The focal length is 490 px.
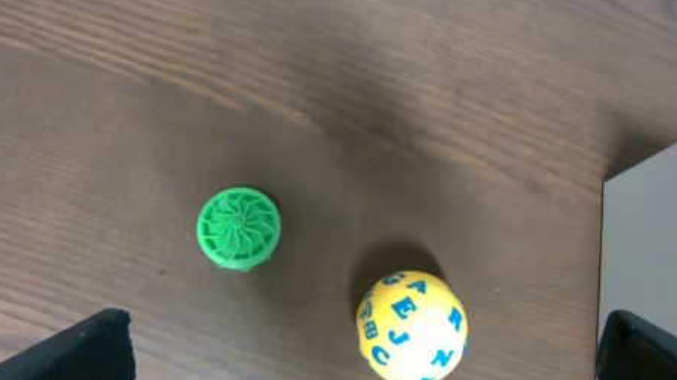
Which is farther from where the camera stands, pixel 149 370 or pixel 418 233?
pixel 418 233

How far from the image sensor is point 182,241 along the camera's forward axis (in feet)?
1.083

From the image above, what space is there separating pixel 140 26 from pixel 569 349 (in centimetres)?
39.9

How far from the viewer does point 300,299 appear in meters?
0.327

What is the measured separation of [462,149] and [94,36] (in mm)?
296

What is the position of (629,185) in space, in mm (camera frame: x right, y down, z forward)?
(217, -3, 353)

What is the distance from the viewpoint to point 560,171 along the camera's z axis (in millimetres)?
386

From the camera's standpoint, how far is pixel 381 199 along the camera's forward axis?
0.358 m

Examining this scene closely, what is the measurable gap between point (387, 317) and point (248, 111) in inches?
7.33

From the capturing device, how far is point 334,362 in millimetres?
317

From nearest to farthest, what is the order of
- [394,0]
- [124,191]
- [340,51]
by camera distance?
[124,191], [340,51], [394,0]

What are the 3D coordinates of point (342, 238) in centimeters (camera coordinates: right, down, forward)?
(0.3, 3.3, 34.5)

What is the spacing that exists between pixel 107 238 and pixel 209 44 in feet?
0.540

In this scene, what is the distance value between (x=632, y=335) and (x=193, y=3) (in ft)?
1.298

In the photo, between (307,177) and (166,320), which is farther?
(307,177)

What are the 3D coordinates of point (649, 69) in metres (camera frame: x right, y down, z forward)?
(0.290, -0.112, 0.436)

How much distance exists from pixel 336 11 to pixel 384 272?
0.733ft

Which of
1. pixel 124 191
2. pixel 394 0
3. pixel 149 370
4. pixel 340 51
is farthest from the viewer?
pixel 394 0

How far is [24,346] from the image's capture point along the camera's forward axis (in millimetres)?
298

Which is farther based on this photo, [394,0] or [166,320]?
[394,0]

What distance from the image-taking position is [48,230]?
321mm

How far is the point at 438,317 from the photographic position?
0.271 metres

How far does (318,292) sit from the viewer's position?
33.1 centimetres
